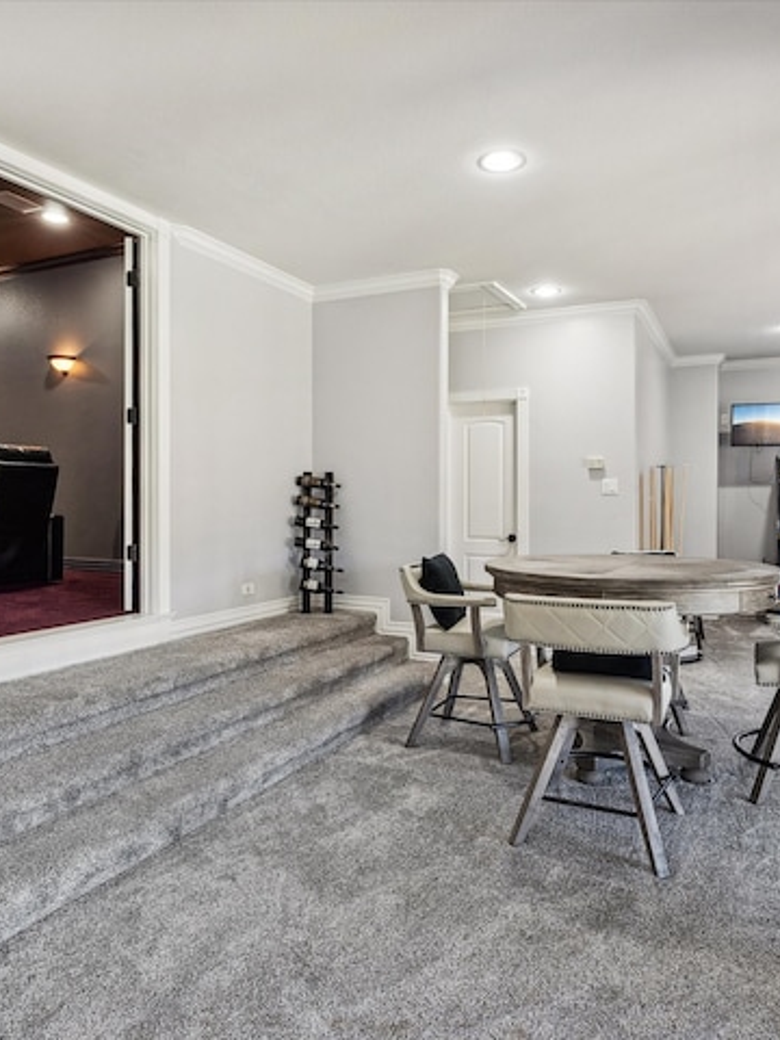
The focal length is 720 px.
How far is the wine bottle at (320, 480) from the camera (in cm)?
518.9
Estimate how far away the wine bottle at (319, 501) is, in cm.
518.8
